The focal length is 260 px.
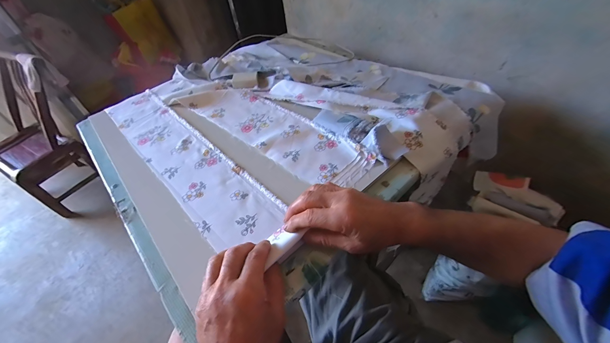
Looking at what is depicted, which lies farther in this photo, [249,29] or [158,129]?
[249,29]

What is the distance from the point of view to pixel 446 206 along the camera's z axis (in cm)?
101.3

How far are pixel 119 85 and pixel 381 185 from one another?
1.89 meters

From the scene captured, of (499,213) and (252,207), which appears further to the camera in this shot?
(499,213)

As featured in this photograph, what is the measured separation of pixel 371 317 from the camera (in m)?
0.45

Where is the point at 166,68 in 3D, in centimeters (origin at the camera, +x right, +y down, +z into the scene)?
(-92.4, -69.1, 176.2)

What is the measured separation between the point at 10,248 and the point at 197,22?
1.48 meters

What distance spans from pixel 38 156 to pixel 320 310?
135.1 cm

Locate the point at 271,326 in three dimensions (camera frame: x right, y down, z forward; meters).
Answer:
(-0.033, 0.154, 0.262)

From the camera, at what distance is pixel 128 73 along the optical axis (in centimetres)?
170.7

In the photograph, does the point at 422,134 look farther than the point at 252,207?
Yes

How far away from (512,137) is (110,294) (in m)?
1.39

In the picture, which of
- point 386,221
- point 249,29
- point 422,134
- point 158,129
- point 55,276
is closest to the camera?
point 386,221

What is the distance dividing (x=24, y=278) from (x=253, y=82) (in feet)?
4.06

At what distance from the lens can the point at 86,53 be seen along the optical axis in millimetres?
1524

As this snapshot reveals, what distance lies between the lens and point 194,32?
164.4cm

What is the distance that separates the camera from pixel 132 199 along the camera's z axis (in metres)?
0.43

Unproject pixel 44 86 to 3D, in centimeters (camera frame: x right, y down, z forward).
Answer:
(-104.1, -34.1, 105.3)

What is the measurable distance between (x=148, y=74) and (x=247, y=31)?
0.72 m

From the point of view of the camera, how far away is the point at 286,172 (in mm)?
437

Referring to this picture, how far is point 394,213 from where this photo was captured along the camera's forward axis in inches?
12.14

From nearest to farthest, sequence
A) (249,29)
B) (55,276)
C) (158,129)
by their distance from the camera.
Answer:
1. (158,129)
2. (55,276)
3. (249,29)

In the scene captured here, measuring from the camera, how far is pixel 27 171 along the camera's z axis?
1087 millimetres
